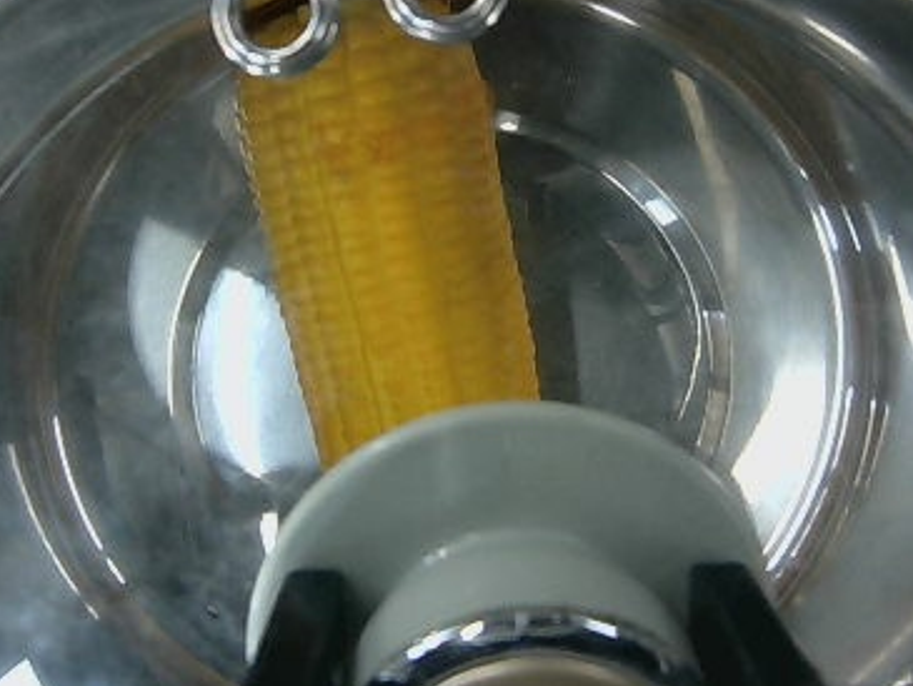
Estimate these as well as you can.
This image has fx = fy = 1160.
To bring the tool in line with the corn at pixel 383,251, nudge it left.
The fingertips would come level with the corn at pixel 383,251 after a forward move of 2.5 inches.
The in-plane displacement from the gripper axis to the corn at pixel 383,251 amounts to 0.8 inches to the left and 1.7 inches up.
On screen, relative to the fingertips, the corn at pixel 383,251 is higher.
